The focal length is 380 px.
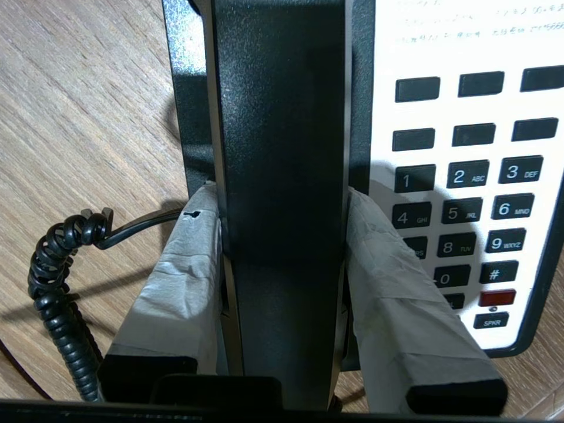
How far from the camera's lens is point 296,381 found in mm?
146

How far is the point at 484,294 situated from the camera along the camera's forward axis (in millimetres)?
178

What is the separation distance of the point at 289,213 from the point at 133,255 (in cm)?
11.5

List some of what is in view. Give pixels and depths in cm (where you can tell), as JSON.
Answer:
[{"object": "coiled cord", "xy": [56, 282]}, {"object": "round wooden worktop", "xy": [15, 118], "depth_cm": 17.5}, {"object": "phone handset", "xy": [282, 146], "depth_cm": 11.6}]

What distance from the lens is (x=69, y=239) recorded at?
180mm

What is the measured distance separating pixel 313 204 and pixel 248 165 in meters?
0.023

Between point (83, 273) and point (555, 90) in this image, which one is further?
point (83, 273)

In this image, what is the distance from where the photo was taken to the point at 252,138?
0.114 m

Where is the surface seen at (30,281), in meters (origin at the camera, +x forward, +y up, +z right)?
(0.189, -0.037, -0.132)

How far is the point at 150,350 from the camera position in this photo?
0.254ft

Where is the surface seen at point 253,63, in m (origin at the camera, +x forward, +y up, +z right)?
(0.106, 0.041, -0.008)

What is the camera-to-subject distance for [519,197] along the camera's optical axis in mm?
161

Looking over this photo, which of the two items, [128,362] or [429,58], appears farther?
[429,58]

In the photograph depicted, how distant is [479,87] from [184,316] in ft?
0.421

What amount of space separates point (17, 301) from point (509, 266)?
25.1cm

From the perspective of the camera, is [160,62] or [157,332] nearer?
[157,332]

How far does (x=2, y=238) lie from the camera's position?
7.61 inches

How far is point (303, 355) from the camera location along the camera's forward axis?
14.3cm
